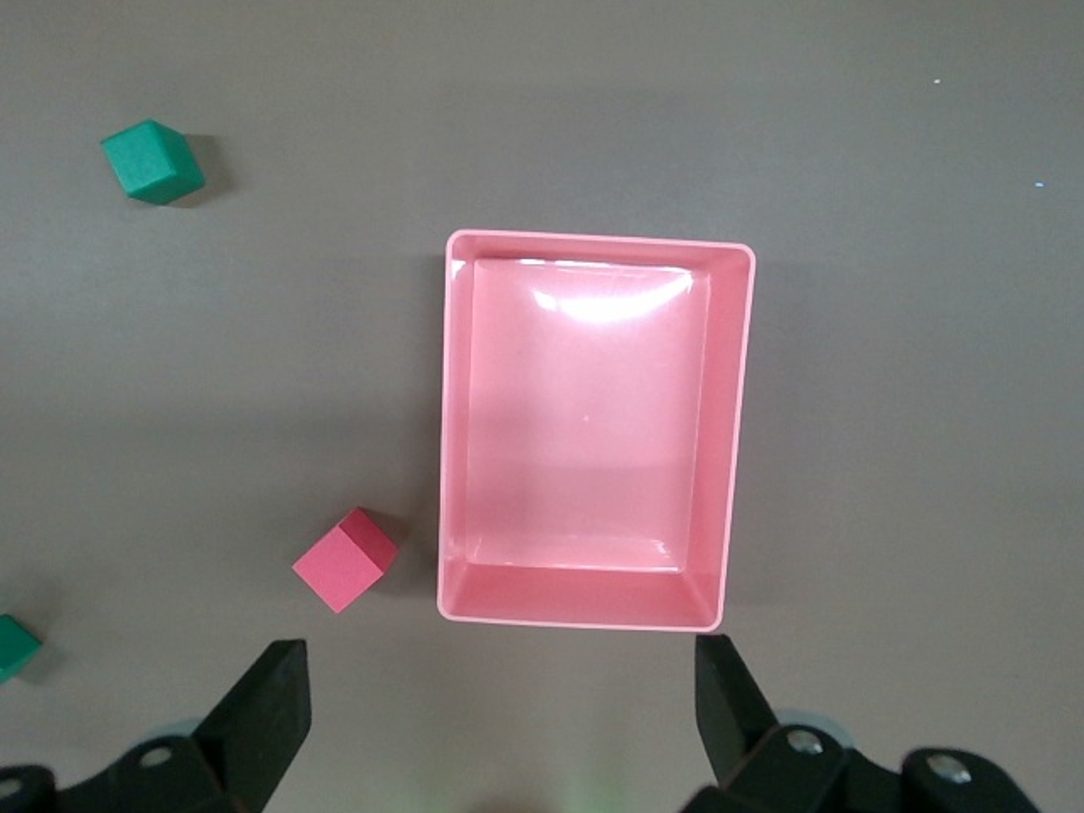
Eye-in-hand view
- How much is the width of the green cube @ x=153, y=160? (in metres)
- About 0.064 m.
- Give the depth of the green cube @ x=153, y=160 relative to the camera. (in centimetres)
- About 54.4 cm.
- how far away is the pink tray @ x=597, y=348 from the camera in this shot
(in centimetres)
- About 61.2 cm.
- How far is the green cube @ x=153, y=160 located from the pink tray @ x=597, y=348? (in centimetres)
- About 41.1 cm.
